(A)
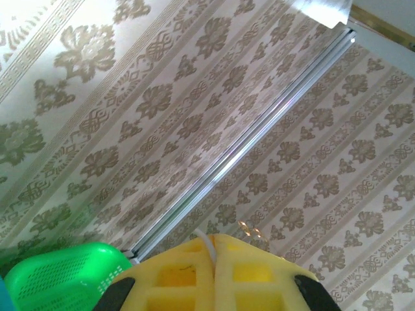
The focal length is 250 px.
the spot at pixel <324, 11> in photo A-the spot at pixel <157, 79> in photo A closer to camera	the spot at pixel <157, 79> in photo A
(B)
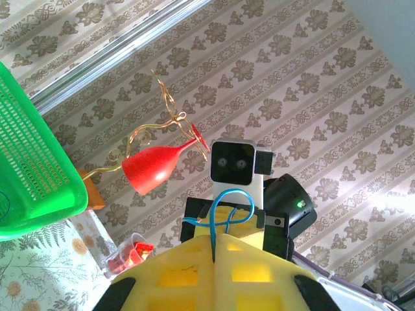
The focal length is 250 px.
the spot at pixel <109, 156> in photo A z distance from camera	42.0 centimetres
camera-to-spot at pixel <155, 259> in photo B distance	7.3 centimetres
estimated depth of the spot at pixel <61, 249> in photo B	47.2 centimetres
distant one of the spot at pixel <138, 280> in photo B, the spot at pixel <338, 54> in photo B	the spot at pixel <338, 54> in photo B
